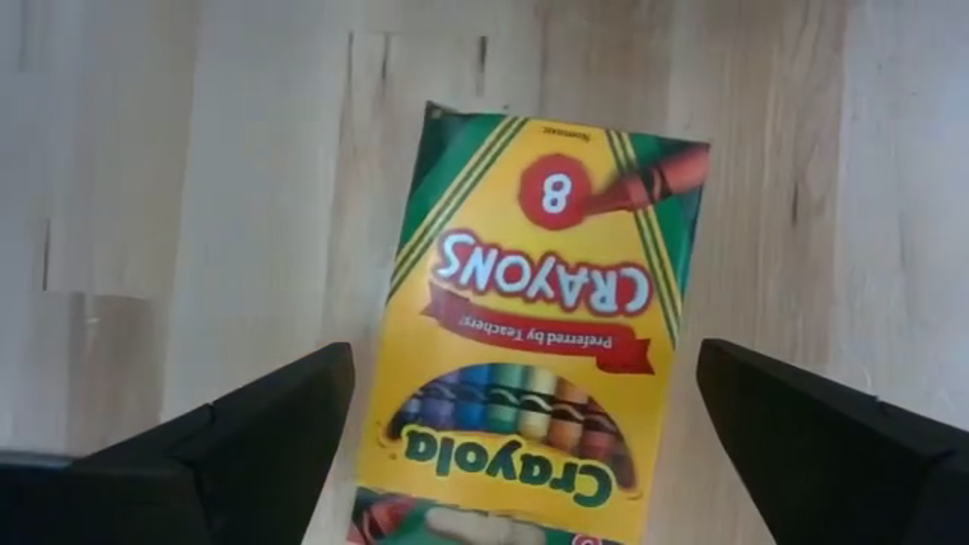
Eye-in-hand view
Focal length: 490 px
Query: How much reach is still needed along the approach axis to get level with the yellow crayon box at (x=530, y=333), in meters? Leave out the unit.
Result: 0.009
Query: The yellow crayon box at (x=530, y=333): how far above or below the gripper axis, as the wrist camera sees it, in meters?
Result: up 0.003
